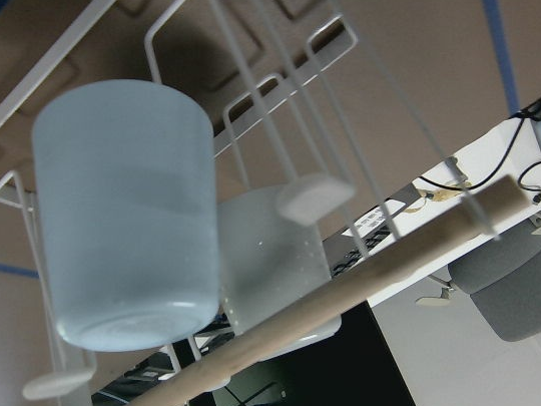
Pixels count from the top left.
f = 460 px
The overall length of the cup located at (123, 152) works out to 10.7 centimeters.
The camera sees the cup located at (123, 152) at a depth of 16.2 centimeters.
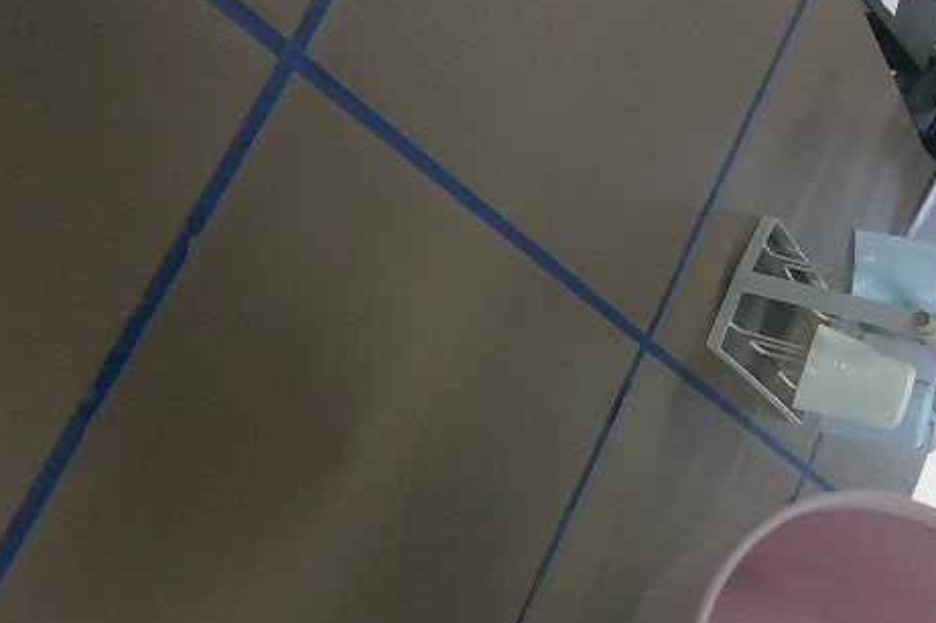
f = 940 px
The camera sees the cup located at (851, 380) at a depth of 76.1 centimeters.
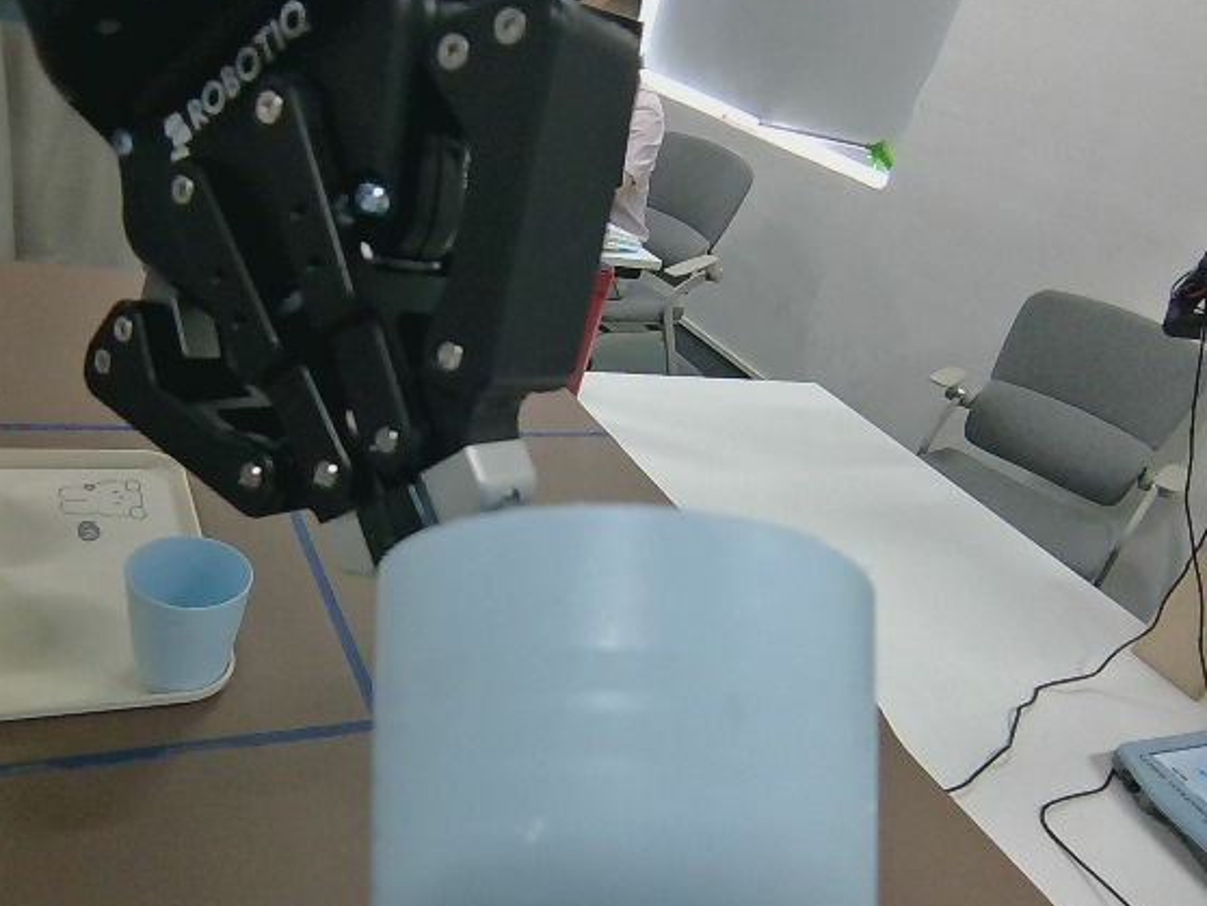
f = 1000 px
The camera sees the cup located at (184, 580) at a depth of 65.9 centimeters.
